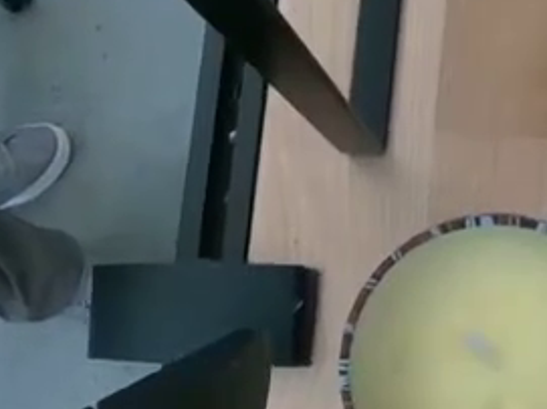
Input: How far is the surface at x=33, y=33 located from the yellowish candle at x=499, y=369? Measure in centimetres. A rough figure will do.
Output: around 127 cm
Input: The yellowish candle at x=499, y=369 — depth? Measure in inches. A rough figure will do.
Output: around 5 in
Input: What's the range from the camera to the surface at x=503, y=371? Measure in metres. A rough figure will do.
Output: around 0.12 m
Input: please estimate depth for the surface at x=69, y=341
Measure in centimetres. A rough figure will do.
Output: around 113 cm
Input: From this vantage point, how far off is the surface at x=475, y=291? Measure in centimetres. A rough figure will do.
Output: around 12 cm
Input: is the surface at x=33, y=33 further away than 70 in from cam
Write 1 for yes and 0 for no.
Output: 0
